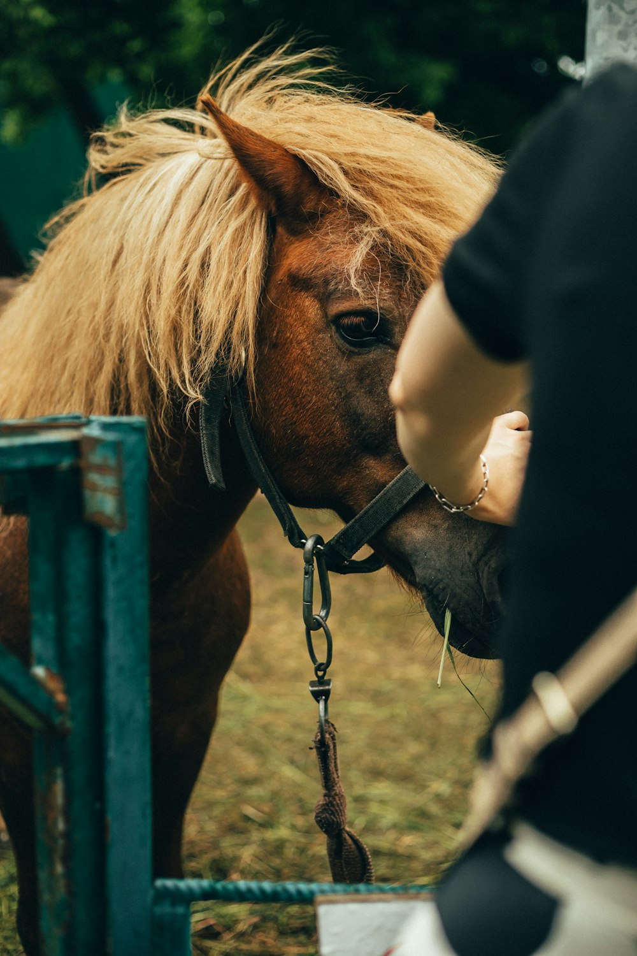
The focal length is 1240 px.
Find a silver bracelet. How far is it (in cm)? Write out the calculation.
Pixel: (472, 504)
Opposite edges: (444, 508), (488, 475)
Span in pixels = sqrt((488 - 444)^2 + (508 - 475)^2) = 55 px
Real span: about 4.5 cm
Distance = focal length * real span / span in pixels = 1240 * 4.5 / 55 = 101.5 cm
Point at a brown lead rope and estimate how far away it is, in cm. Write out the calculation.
Pixel: (337, 816)
Opposite edges: (325, 717), (352, 881)
Span in pixels = sqrt((352 - 325)^2 + (881 - 717)^2) = 166 px
Real span: about 15.4 cm
Distance = focal length * real span / span in pixels = 1240 * 15.4 / 166 = 115.0 cm
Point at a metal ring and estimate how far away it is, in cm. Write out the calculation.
Pixel: (311, 646)
Opposite edges: (316, 615), (321, 676)
Span in pixels = sqrt((321 - 316)^2 + (676 - 615)^2) = 61 px
Real span: about 5.7 cm
Distance = focal length * real span / span in pixels = 1240 * 5.7 / 61 = 115.9 cm
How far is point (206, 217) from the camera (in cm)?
121.2
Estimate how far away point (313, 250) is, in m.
1.159
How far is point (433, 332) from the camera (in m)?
0.732
